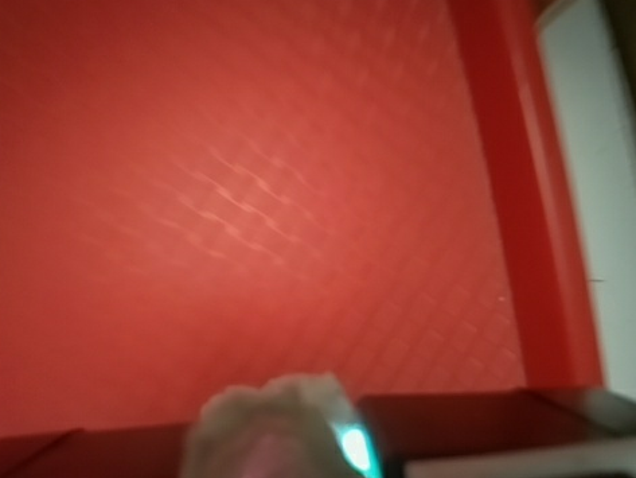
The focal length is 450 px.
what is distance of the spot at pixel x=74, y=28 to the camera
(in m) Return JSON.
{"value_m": 0.136}
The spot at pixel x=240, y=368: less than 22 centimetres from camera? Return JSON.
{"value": true}
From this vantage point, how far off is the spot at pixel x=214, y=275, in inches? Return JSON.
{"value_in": 5.4}
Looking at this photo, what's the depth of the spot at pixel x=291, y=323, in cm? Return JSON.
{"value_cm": 14.0}
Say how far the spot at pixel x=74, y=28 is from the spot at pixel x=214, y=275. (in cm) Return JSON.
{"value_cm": 8.9}
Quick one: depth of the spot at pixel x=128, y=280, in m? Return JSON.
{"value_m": 0.133}
